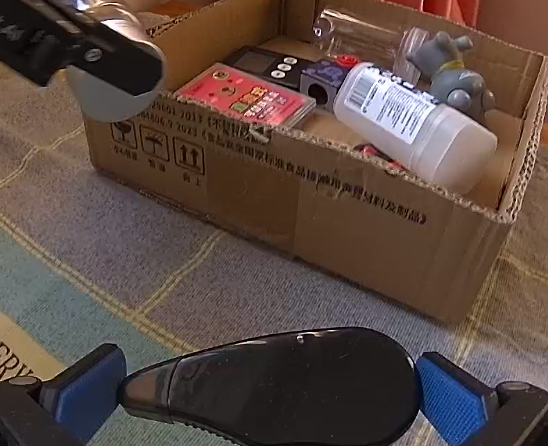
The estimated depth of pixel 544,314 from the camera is 10 inches.
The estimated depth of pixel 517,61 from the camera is 15 inches.
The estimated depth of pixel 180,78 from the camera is 15 inches.
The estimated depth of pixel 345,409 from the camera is 5 inches.
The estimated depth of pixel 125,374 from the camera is 5 inches.
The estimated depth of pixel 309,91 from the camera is 14 inches.
